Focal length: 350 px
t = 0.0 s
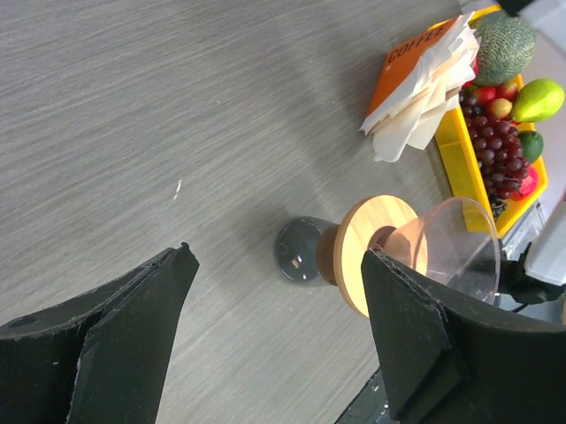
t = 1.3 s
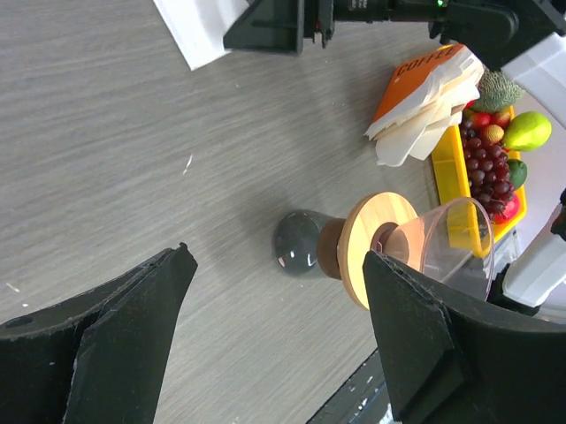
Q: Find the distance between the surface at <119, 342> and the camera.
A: 8.7 centimetres
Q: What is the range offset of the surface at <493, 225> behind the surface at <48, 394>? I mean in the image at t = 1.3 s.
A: 64.0 centimetres
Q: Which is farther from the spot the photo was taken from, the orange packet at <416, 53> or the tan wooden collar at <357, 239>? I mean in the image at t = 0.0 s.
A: the orange packet
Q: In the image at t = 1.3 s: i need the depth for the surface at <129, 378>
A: 9.3 centimetres
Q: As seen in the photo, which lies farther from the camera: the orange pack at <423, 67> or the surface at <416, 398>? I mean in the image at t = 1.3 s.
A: the orange pack at <423, 67>
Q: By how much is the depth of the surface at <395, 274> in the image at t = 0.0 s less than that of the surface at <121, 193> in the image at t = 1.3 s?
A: 22.1 centimetres
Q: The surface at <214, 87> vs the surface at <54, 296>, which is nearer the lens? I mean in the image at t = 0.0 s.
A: the surface at <54, 296>
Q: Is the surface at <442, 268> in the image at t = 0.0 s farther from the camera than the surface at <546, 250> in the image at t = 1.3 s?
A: no
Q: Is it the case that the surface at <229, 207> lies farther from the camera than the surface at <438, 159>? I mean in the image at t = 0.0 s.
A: no
